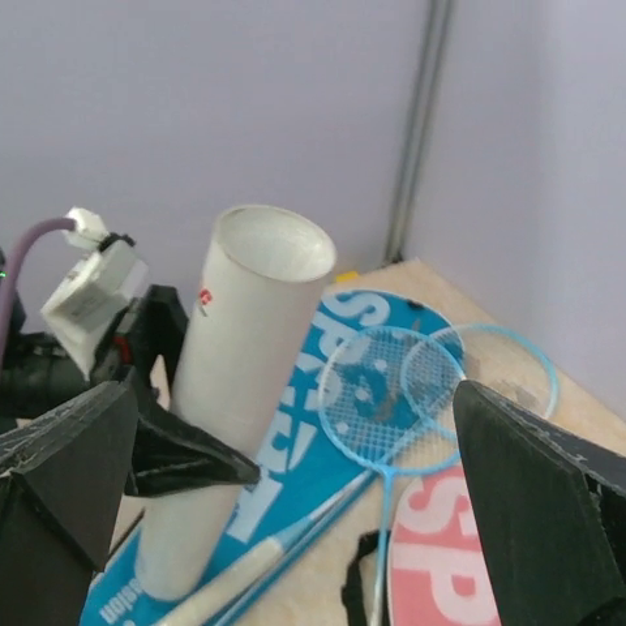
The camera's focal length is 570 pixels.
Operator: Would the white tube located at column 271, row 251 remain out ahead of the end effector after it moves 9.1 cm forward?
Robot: Yep
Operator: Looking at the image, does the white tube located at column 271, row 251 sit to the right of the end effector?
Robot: Nope
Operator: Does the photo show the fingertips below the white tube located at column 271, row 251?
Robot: Yep
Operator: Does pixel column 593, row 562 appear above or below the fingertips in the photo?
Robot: Below
